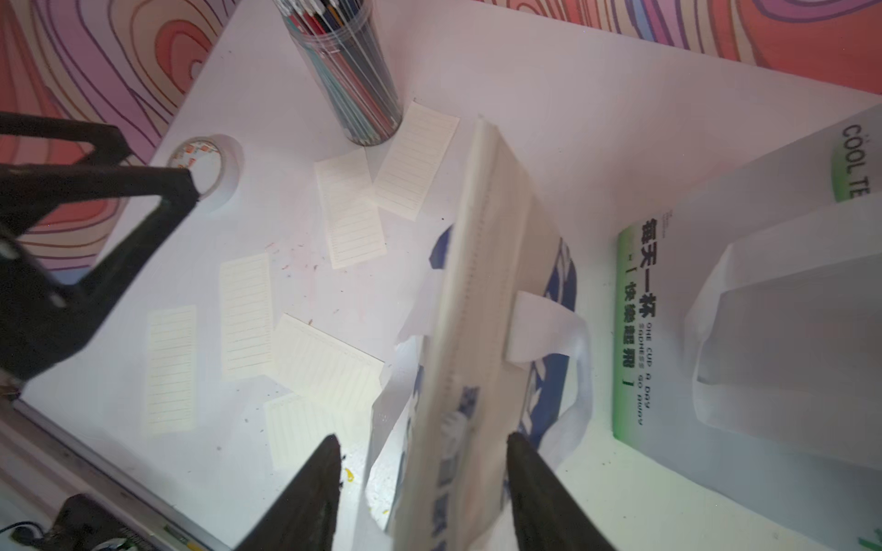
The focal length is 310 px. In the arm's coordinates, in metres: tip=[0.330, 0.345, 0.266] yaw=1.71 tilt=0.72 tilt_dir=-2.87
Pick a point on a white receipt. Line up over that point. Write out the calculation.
White receipt: at (424, 136)
Going straight down, the gripper lands at: (454, 386)
Offset right in the image ≈ -0.035 m
Offset up in the image ≈ 0.291 m
Image right, in the arm's axes = (cos(yaw), sin(yaw)) = (cos(1.71), sin(1.71)) = (-0.139, 0.990)
Image up, in the arm's axes = (-sin(yaw), cos(yaw)) = (-0.990, -0.139)
Move = offset right × image right + offset up × image up = -0.035 × (-0.139, 0.990) + 0.291 × (-0.990, -0.139) = (-0.283, -0.075) m
Goal = tip + move = (0.330, 0.345) + (-0.283, -0.075) = (0.047, 0.270) m
Length of the move = √((-0.283)² + (-0.075)²) = 0.293 m
Lined up before moving (within 0.02 m)? 0.293 ≥ 0.02, so no
